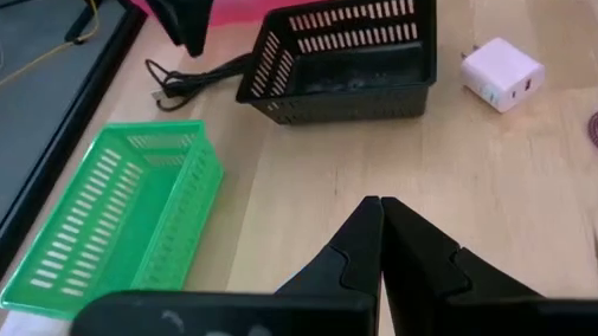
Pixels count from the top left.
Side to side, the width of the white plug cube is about 5.0 centimeters.
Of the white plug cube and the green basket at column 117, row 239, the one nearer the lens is the white plug cube.
